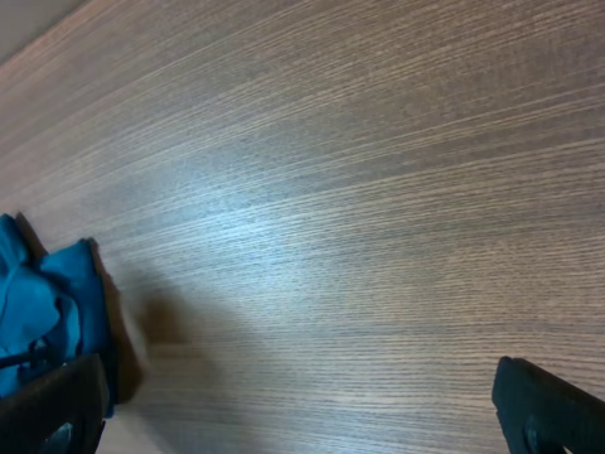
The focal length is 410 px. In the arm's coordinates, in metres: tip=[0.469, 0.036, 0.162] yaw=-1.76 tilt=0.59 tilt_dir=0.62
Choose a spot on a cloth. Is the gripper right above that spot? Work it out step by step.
Cloth: pixel (39, 295)
Spot straight below the gripper: (434, 275)
Error right in the image: about -0.354 m
Error up in the image: about -0.043 m
Image right, in the arm's axes = (cos(yaw), sin(yaw)) = (cos(-1.76), sin(-1.76)) = (-0.188, -0.982)
Image up, in the arm's axes = (-sin(yaw), cos(yaw)) = (0.982, -0.188)
Move = error right * image right + error up * image up = -0.354 * (-0.188, -0.982) + (-0.043) * (0.982, -0.188) = (0.024, 0.356) m
Goal = tip + move = (0.469, 0.036) + (0.024, 0.356) = (0.493, 0.392) m
Length of the move = sqrt(0.024^2 + 0.356^2) = 0.357 m
Lined up (within 0.02 m)? 0.357 >= 0.02, so no
